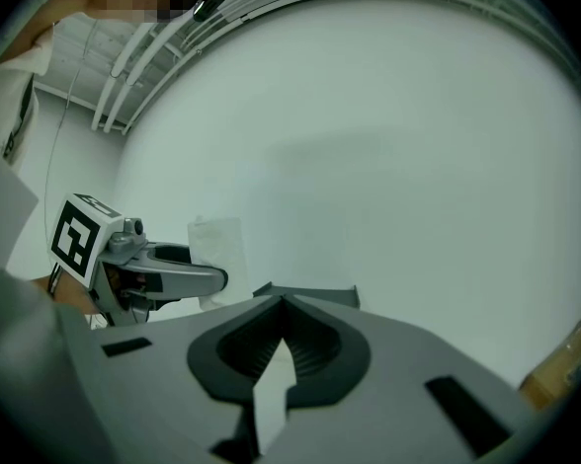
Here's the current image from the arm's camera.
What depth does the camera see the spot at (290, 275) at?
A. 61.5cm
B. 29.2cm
B.

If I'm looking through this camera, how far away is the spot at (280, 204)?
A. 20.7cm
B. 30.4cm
B.

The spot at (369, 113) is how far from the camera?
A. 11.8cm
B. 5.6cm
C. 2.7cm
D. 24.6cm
D.

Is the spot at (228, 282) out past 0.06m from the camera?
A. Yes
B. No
A.

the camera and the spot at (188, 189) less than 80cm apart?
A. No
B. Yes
B.

